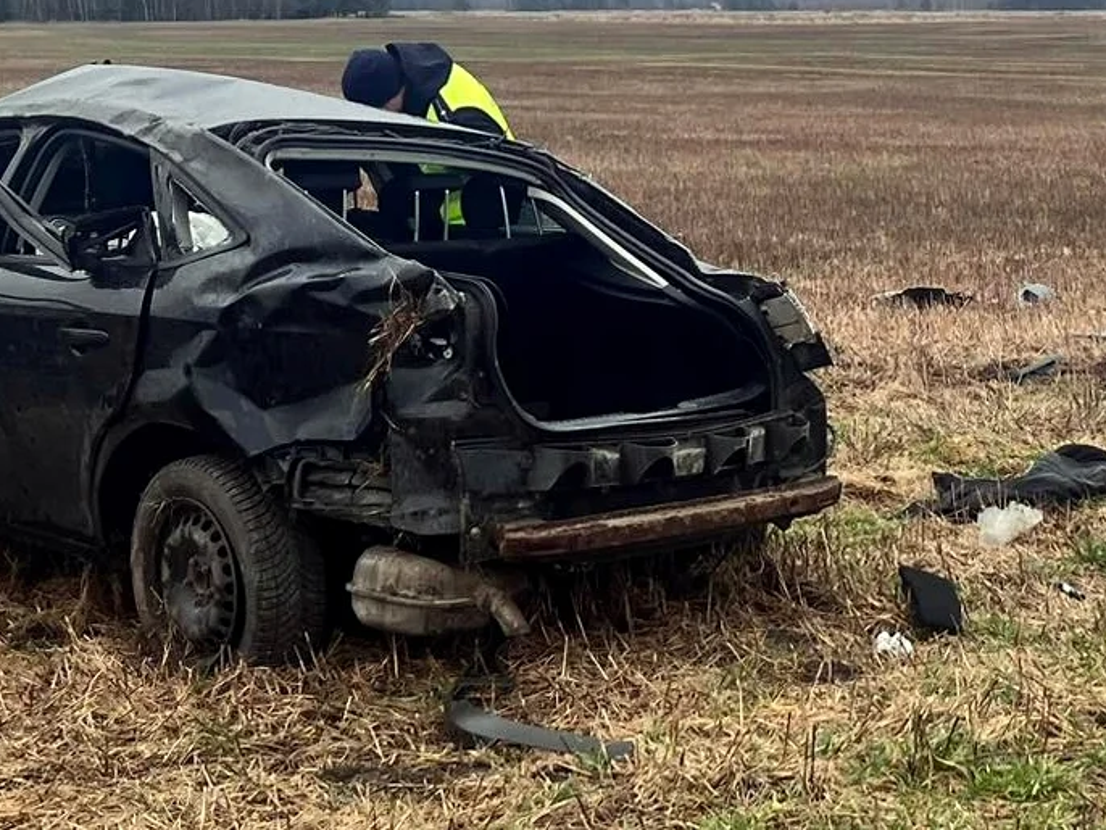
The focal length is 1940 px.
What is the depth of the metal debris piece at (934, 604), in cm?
510.5
